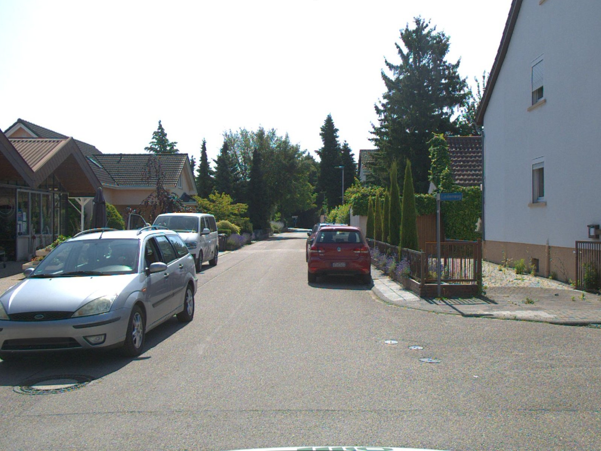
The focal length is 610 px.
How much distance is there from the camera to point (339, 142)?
68.4 m

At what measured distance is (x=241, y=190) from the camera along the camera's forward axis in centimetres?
6039

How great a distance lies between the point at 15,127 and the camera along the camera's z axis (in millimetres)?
38405

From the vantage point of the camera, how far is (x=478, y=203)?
27094 mm

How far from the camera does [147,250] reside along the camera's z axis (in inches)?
361

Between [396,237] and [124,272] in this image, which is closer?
[124,272]

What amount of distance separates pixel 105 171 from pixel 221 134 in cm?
2334

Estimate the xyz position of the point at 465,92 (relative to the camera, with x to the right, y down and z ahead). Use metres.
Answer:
(14.39, -11.02, 52.51)

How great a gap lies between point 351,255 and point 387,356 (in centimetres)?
878

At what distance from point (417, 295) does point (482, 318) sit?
10.1ft

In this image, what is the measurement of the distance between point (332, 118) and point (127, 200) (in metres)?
31.0

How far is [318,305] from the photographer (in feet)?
38.7

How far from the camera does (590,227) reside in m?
14.0

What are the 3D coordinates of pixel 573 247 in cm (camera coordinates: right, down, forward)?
(679, 53, 1495)

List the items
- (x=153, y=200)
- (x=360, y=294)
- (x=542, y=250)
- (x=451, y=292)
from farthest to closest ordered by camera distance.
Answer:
(x=153, y=200) → (x=542, y=250) → (x=360, y=294) → (x=451, y=292)

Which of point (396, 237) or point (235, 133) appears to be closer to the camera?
point (396, 237)

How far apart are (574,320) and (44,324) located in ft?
26.8

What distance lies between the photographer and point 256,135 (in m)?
63.5

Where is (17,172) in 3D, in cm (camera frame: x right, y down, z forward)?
(-929, -167, 2010)

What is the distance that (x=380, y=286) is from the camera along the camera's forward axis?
1543 cm

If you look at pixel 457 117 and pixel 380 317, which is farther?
pixel 457 117

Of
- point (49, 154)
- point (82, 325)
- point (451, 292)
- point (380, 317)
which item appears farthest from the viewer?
point (49, 154)

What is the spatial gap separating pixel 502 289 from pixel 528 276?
2995mm
